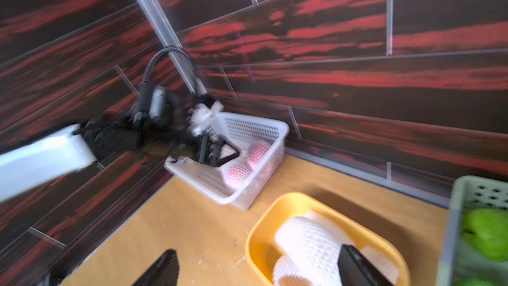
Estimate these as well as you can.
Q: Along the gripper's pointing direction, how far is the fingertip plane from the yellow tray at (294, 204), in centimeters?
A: 27.6 cm
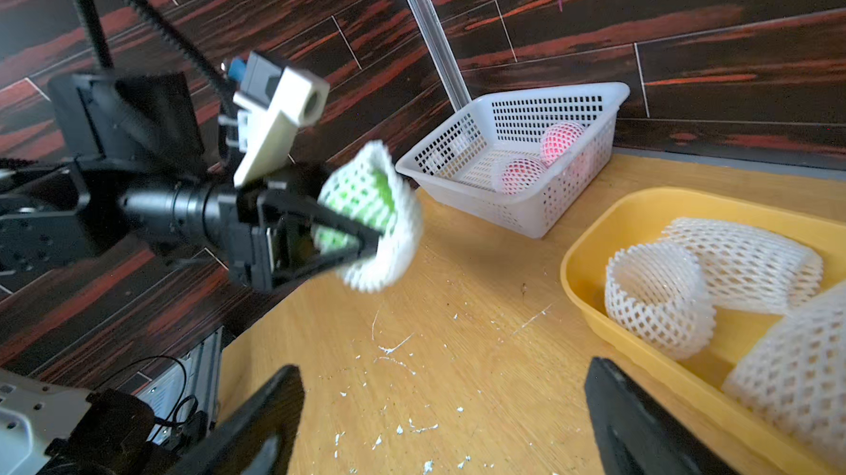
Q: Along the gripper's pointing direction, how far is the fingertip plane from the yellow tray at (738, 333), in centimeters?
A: 12.5 cm
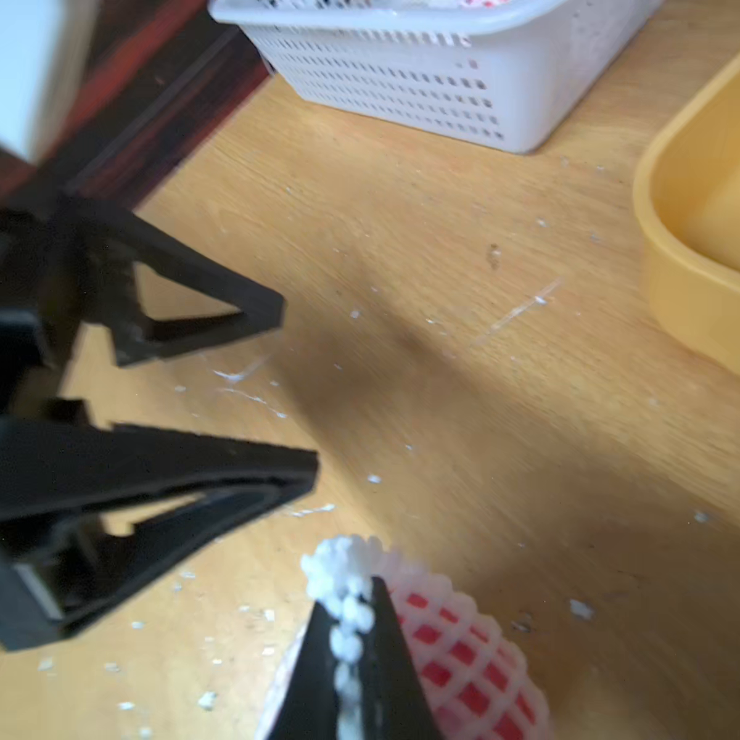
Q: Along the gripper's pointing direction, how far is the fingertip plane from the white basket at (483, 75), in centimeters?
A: 21.4 cm
